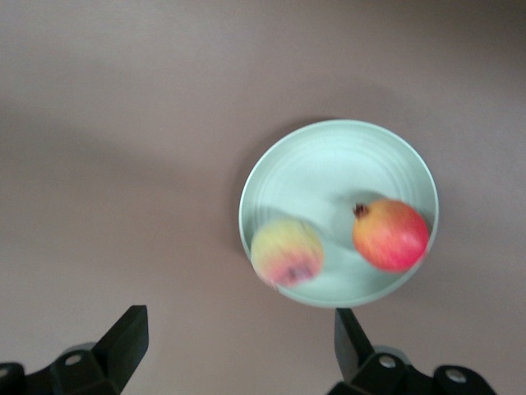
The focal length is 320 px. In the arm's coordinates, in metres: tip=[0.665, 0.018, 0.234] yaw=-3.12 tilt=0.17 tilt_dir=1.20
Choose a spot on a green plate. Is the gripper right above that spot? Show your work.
Green plate: at (331, 166)
Going straight down, the gripper lands at: (266, 198)
Gap right in the image ≈ 0.077 m
Gap up in the image ≈ 0.038 m
Image right, in the arm's axes = (cos(yaw), sin(yaw)) = (cos(-3.12), sin(-3.12)) = (-1.000, -0.022)
Image up, in the arm's axes = (-sin(yaw), cos(yaw)) = (0.022, -1.000)
Move = gap right × image right + gap up × image up = 0.077 × (-1.000, -0.022) + 0.038 × (0.022, -1.000) = (-0.076, -0.040) m
Target = tip + move = (0.665, 0.018) + (-0.076, -0.040) = (0.589, -0.022) m
Distance to move = √((-0.076)² + (-0.040)²) = 0.086 m
Lined up (within 0.02 m)? 0.086 ≥ 0.02, so no
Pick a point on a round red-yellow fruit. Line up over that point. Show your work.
Round red-yellow fruit: at (389, 230)
Going straight down, the gripper lands at: (266, 198)
Gap right in the image ≈ 0.129 m
Gap up in the image ≈ -0.017 m
Image right, in the arm's axes = (cos(yaw), sin(yaw)) = (cos(-3.12), sin(-3.12)) = (-1.000, -0.022)
Image up, in the arm's axes = (-sin(yaw), cos(yaw)) = (0.022, -1.000)
Move = gap right × image right + gap up × image up = 0.129 × (-1.000, -0.022) + (-0.017) × (0.022, -1.000) = (-0.129, 0.014) m
Target = tip + move = (0.665, 0.018) + (-0.129, 0.014) = (0.536, 0.032) m
Distance to move = √((-0.129)² + 0.014²) = 0.130 m
Already lined up (within 0.02 m)? 0.130 ≥ 0.02, so no
